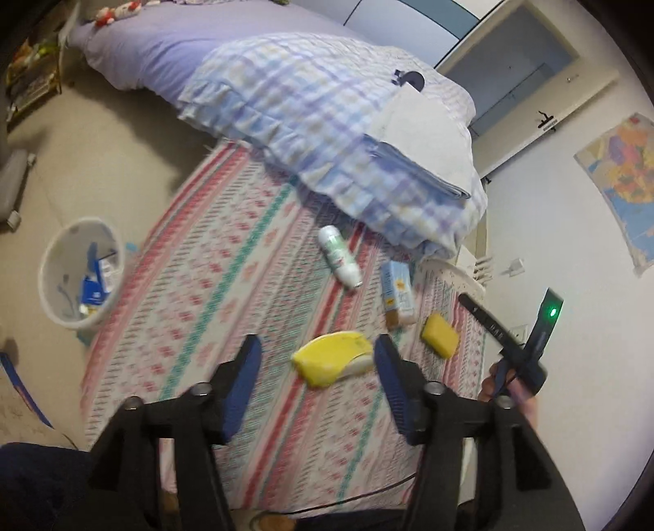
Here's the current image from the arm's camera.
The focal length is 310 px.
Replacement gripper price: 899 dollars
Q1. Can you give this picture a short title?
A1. Gripper above a patterned bedroom rug

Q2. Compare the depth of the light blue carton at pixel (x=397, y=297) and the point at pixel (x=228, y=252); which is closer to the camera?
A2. the point at pixel (x=228, y=252)

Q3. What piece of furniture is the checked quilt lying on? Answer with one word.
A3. Bed

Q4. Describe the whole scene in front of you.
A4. I'm looking down at a bedroom through a wide-angle lens, with two black gripper jaws reaching in from the bottom. A few small items, including a bottle, a carton and some yellow objects, are spread on a striped, patterned rug. Beyond them are a bed with a checked quilt, a waste bin on the left and a white wall with a colourful picture on the right.

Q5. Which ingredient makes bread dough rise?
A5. Yeast

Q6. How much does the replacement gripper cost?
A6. 899 dollars

